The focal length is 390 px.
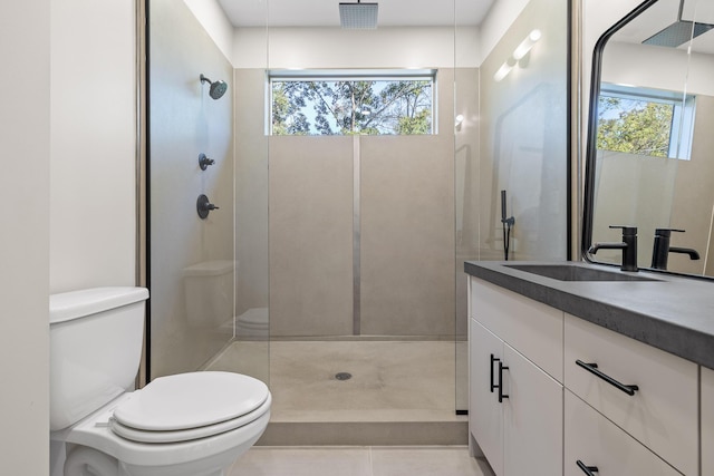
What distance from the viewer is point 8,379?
2.49ft

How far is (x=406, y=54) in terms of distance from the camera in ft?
10.5

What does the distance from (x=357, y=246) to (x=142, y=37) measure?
2058 millimetres

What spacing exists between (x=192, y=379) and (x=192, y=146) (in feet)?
4.06

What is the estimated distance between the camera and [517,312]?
120 centimetres

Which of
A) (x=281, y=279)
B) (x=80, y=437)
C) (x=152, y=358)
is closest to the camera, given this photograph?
(x=80, y=437)

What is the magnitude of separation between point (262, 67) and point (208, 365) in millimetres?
1579

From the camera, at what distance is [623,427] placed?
0.73 m

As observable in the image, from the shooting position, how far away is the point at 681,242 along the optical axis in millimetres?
1258

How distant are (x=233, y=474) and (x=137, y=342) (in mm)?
678

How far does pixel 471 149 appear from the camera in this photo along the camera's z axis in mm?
1965

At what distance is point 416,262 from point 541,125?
5.19 feet

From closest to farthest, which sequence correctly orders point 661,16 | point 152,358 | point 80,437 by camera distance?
point 80,437 < point 661,16 < point 152,358

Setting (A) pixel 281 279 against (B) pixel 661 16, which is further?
(A) pixel 281 279

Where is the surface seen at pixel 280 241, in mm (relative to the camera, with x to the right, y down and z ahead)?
(-644, 28, 3262)

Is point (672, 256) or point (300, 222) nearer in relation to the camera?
point (672, 256)

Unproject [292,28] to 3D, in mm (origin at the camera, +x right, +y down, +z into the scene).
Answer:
(-522, -1708, 3150)

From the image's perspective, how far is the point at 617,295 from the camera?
84 centimetres

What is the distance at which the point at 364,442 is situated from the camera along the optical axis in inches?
70.1

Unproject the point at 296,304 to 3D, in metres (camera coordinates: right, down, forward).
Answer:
(-0.51, 0.56, 3.25)

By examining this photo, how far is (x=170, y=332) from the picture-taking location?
1.91 meters

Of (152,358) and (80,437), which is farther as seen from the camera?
(152,358)

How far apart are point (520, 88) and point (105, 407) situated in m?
2.30
